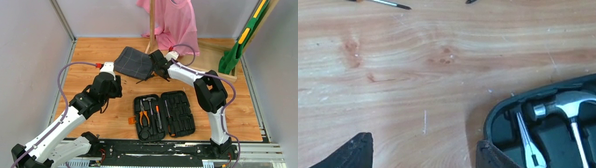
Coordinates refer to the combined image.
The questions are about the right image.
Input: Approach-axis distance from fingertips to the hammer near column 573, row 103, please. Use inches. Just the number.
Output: 4.9
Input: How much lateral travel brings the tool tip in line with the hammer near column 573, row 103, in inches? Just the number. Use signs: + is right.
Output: 5.4
